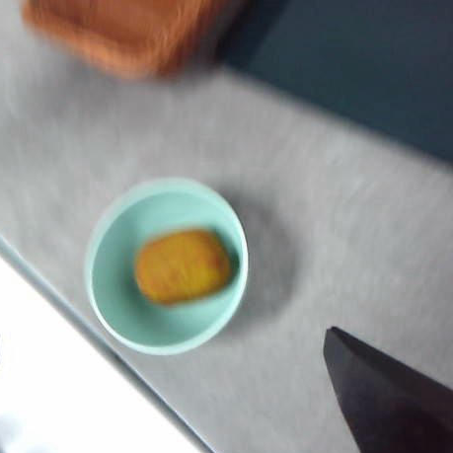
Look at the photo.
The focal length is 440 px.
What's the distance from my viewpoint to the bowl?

32.8 centimetres

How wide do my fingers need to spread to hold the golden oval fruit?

6.9 centimetres

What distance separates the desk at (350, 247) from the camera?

30.9 centimetres

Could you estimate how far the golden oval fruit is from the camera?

30.6 centimetres

